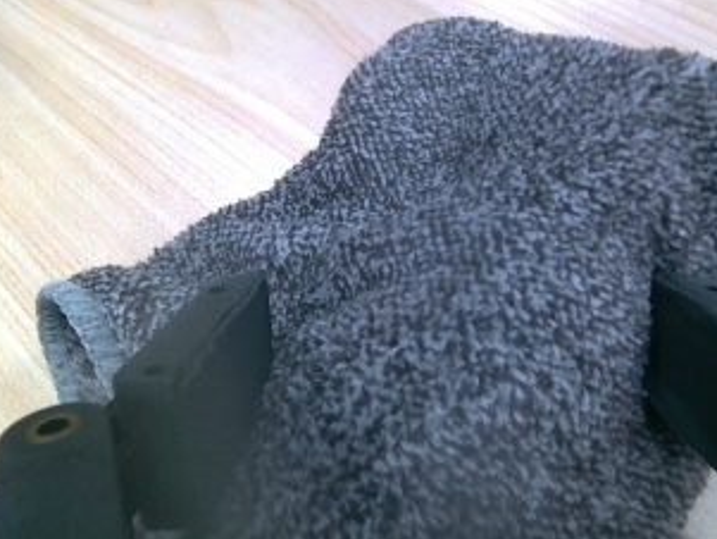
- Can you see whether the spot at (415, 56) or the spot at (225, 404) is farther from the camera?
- The spot at (415, 56).
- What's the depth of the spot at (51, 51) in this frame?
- 7.0 in.
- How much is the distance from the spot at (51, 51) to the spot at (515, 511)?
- 7.6 in.
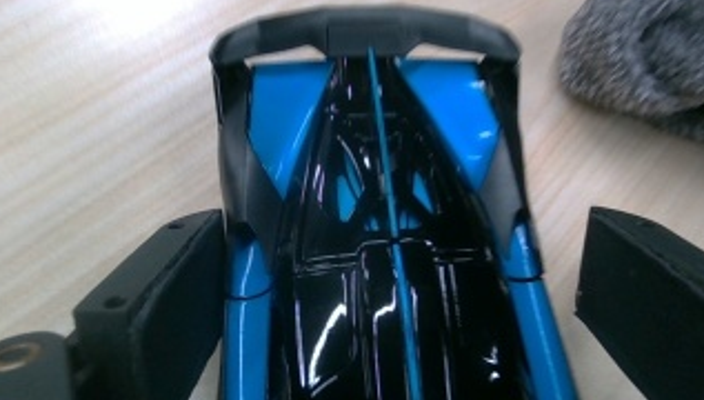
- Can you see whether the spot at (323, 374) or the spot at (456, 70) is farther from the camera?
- The spot at (456, 70).
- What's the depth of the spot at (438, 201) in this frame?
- 3.4 in.
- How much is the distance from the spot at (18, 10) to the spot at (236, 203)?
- 4.7 in.
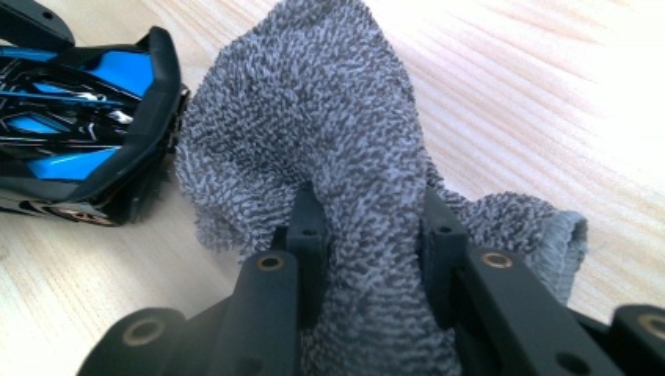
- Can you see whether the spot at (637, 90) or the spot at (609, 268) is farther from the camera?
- The spot at (637, 90).
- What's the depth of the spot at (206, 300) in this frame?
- 4.5 in.
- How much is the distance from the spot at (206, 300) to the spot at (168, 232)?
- 1.2 in.
